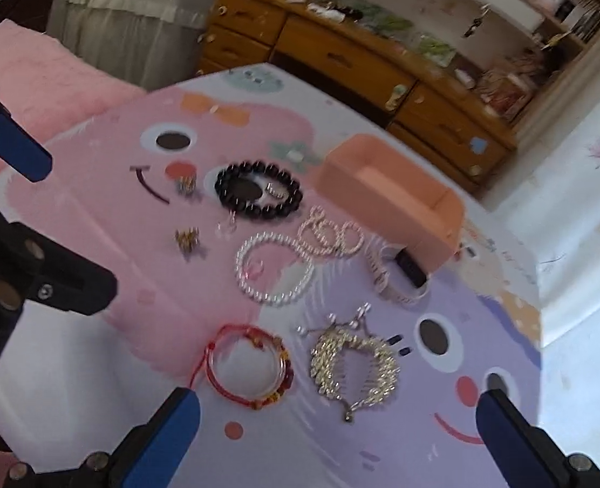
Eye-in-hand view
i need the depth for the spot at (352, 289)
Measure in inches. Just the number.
11.9
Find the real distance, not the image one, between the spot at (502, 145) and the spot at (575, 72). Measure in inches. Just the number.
16.0
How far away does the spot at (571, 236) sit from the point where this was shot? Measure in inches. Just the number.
17.5
